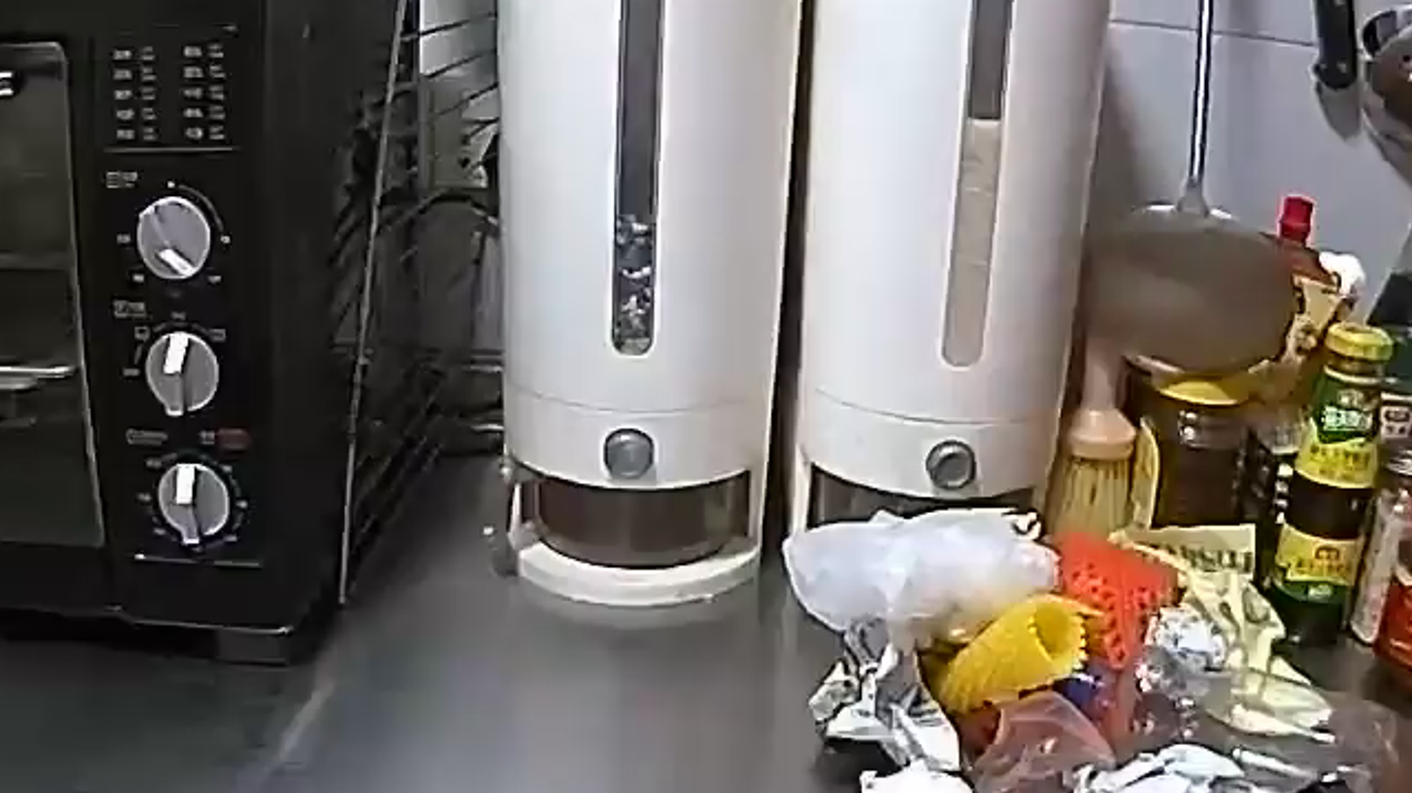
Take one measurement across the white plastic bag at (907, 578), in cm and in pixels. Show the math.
Real size: about 11.6 cm
Endpoints: (799, 598), (1051, 552)
Apparent size = sqrt((1051 - 799)^2 + (598 - 552)^2) = 256 px
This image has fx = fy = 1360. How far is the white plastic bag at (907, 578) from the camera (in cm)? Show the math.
Depth = focal length * real size / apparent size = 1360 * 11.6 / 256 = 61.6 cm
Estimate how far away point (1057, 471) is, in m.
0.81
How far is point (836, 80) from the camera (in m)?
0.71
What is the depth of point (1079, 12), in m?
0.67
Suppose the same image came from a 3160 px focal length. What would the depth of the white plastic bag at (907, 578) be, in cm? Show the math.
Depth = focal length * real size / apparent size = 3160 * 11.6 / 256 = 143.2 cm
